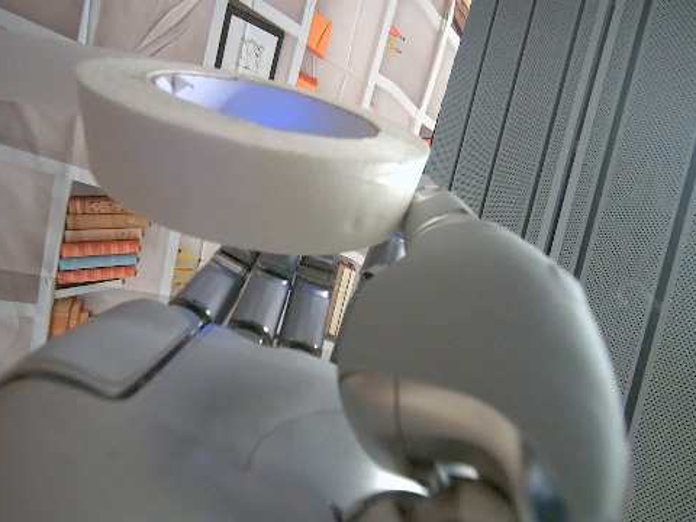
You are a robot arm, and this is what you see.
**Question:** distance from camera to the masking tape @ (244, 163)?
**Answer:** 6.7 centimeters

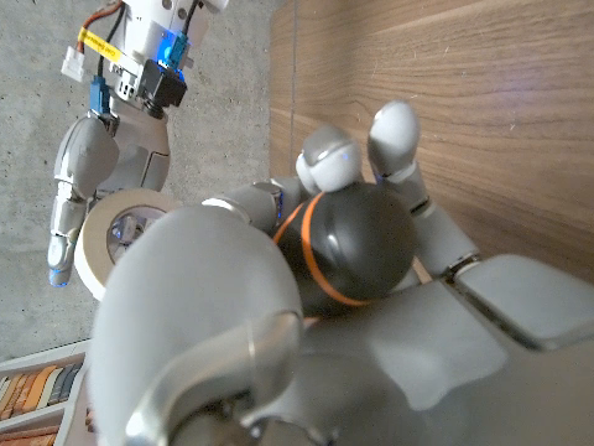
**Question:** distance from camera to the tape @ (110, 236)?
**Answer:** 25.2 centimeters

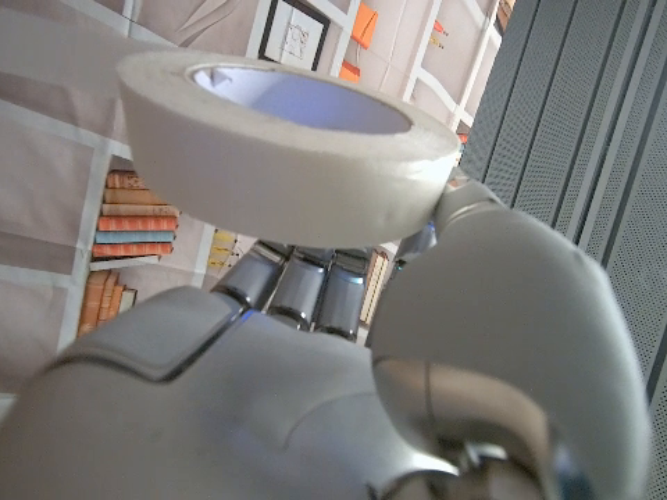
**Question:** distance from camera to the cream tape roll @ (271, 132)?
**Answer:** 7.3 centimeters

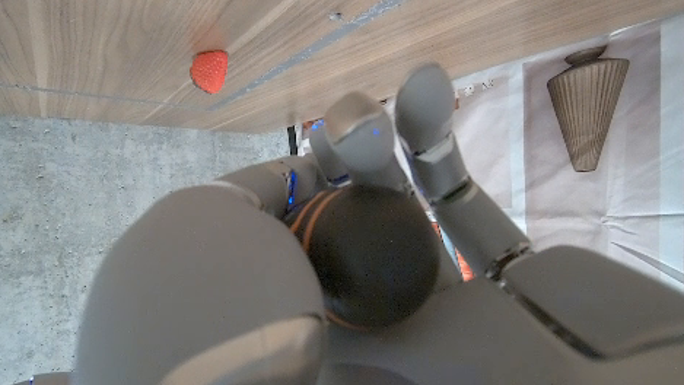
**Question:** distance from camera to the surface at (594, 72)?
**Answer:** 42.1 centimeters

